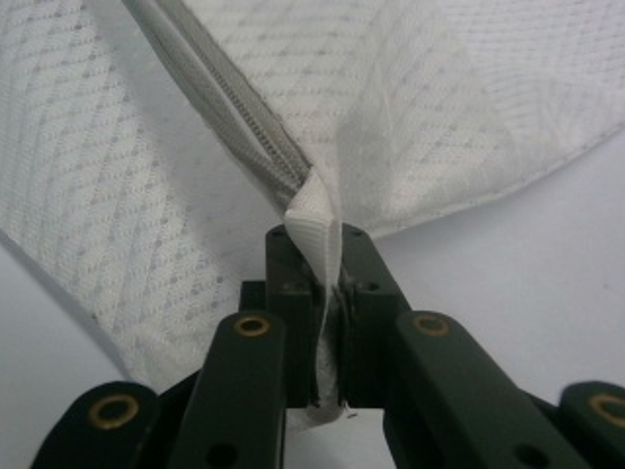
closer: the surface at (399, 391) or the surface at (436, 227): the surface at (399, 391)
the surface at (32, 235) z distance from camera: 12.6 centimeters
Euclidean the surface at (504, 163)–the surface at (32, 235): 16.0 centimeters
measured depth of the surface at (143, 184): 12.2 centimeters
